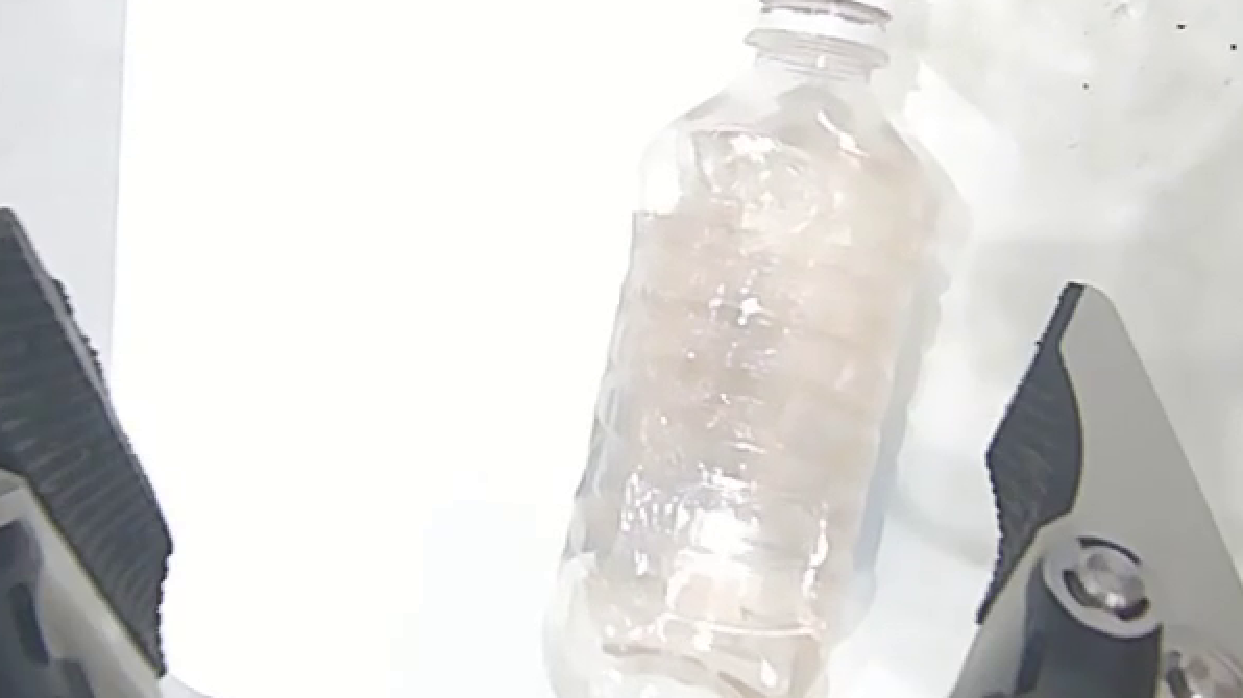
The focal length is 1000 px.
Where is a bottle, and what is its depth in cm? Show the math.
Pixel: (776, 271)
Endpoints: (615, 328), (896, 387)
Size in pixels = √((896 - 615)² + (387 - 328)²) = 287 px
Physical size ≈ 6.3 cm
Depth = focal length · physical size / size in pixels = 1000 · 6.3 / 287 = 22.0 cm
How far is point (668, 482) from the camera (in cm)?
21.8
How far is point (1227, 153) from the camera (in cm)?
22.2
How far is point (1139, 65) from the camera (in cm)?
22.8
